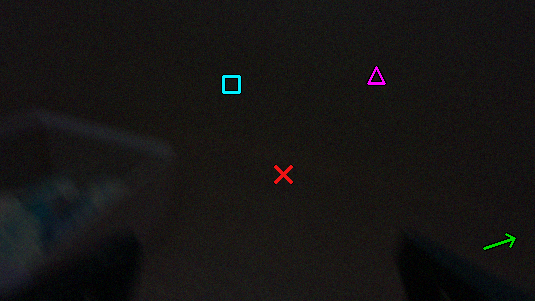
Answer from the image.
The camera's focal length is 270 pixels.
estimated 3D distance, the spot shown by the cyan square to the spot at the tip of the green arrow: 61.5 cm
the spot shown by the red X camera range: 53.2 cm
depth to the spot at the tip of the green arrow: 48.4 cm
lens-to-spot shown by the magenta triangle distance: 54.2 cm
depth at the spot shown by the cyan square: 59.7 cm
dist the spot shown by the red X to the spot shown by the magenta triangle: 27.3 cm
